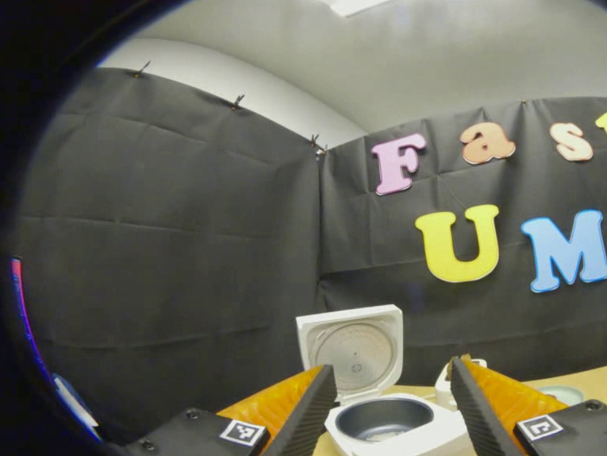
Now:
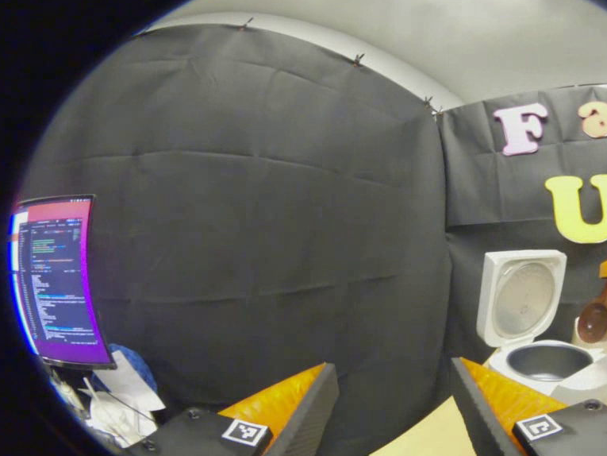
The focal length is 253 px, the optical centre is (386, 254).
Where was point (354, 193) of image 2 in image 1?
[211, 249]
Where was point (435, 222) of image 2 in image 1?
[307, 271]
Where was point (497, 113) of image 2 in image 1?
[375, 148]
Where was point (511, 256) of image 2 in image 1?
[323, 320]
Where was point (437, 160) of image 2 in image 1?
[313, 203]
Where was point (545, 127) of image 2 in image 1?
[422, 159]
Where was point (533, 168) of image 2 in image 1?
[406, 206]
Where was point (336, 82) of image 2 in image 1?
[207, 131]
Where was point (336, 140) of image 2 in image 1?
[196, 195]
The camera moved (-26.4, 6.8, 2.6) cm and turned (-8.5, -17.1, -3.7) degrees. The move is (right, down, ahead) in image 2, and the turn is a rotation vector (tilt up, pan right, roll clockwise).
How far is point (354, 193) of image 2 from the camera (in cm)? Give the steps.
In image 1: (211, 249)
Lens distortion: too large to triangulate
Estimated depth ≈ 88.1 cm
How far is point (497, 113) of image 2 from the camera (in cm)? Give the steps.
In image 1: (375, 148)
Lens distortion: too large to triangulate
Estimated depth ≈ 110.7 cm
